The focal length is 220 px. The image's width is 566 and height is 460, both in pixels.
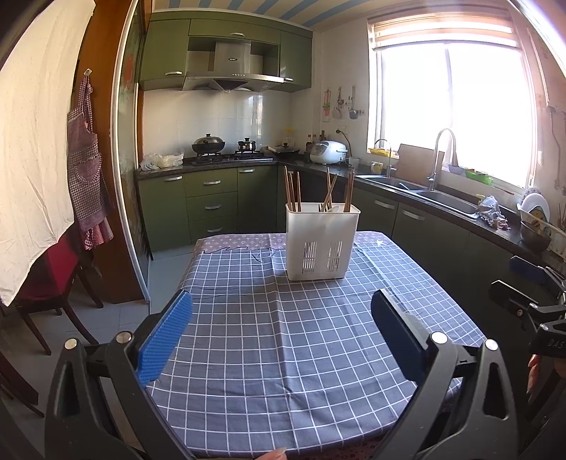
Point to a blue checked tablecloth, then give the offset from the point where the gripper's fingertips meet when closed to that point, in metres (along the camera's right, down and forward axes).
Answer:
[283,340], offset (0.004, 0.138, 0.186)

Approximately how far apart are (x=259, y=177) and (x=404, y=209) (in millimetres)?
1359

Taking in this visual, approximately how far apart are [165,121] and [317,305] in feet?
7.363

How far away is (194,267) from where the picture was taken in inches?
19.65

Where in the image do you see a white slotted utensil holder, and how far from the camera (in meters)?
[321,244], 0.429 meters

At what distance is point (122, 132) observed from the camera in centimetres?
103.5

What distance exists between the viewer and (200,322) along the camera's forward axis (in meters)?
0.340

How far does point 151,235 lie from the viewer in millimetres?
1677

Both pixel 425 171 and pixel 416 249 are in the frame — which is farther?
pixel 425 171

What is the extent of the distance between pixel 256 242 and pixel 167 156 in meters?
1.609

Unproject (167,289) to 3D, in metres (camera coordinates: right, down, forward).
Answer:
(-0.849, 0.434, 1.429)

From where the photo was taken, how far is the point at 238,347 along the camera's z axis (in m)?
0.299

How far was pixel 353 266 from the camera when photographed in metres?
0.518

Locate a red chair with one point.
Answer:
(53, 276)

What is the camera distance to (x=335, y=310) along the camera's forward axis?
379 mm

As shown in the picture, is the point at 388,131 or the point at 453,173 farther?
the point at 388,131

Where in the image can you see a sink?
(425, 193)

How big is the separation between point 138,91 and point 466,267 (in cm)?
263.9

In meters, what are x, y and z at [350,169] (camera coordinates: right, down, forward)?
(0.549, -0.495, 1.630)

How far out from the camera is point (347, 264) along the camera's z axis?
0.458 meters

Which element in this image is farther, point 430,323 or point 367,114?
point 367,114
